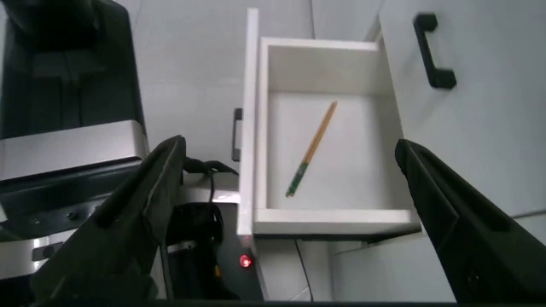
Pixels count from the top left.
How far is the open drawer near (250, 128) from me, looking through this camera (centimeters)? 38.7
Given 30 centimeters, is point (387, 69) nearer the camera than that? No
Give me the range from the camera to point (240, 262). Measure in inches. 24.1
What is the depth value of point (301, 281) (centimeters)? 59.6
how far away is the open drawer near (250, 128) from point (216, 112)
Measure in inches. 25.9
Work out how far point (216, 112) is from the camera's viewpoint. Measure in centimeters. 101.3
